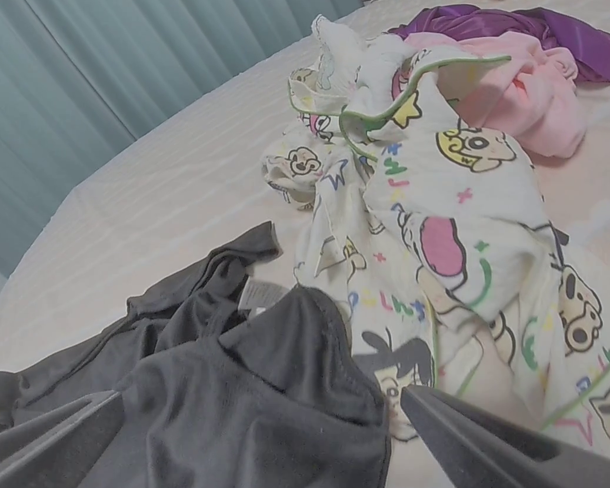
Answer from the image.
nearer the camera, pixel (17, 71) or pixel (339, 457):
pixel (339, 457)
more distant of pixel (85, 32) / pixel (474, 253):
pixel (85, 32)
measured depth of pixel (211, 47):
122.1 centimetres
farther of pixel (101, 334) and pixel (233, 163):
pixel (233, 163)
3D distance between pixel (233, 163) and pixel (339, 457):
40.2 centimetres
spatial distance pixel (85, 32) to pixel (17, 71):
43.1 centimetres
